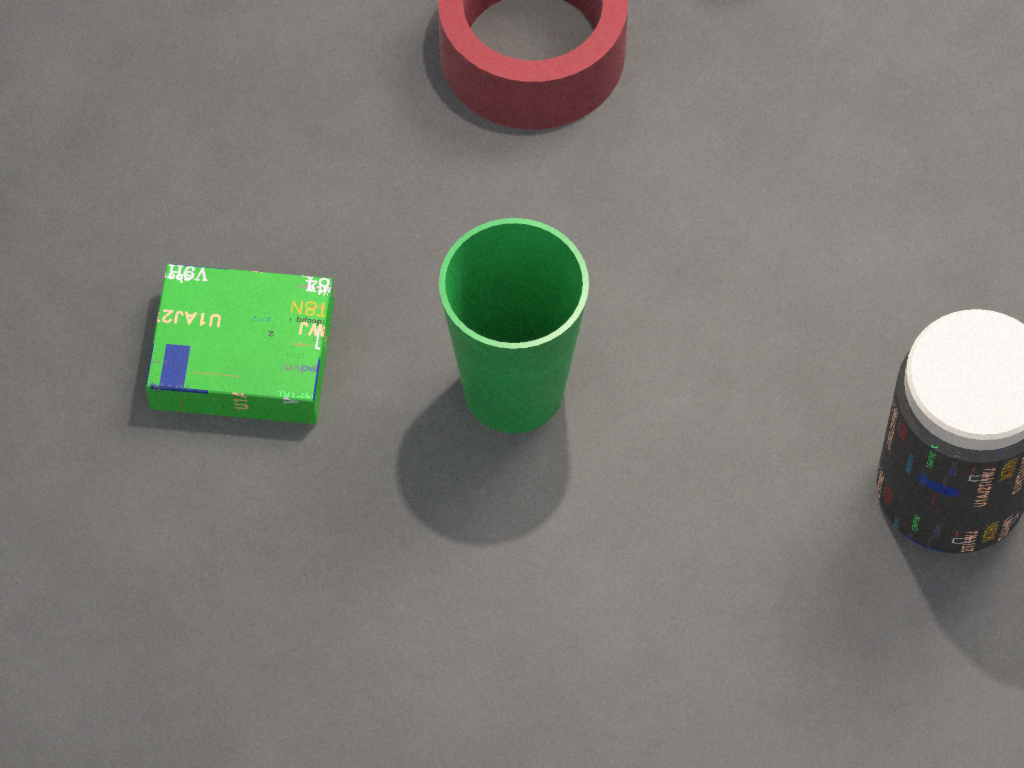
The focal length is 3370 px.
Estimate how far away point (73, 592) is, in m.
1.720
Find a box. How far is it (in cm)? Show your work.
Location: (240, 343)
Opposite edges: (154, 335), (326, 351)
Apparent span = √((326 − 154)² + (351 − 335)²) = 173 px
Real span ≈ 9.0 cm
Distance = focal length × real span ÷ apparent span = 3370 × 9.0 ÷ 173 = 175.3 cm
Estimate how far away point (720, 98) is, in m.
1.859
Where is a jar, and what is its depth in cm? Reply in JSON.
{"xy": [957, 434], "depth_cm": 161.8}
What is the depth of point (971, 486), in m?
1.654
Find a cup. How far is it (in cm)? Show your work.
Location: (514, 304)
Opposite edges: (451, 340), (584, 308)
Apparent span = √((584 − 451)² + (340 − 308)²) = 137 px
Real span ≈ 6.9 cm
Distance = focal length × real span ÷ apparent span = 3370 × 6.9 ÷ 137 = 169.7 cm
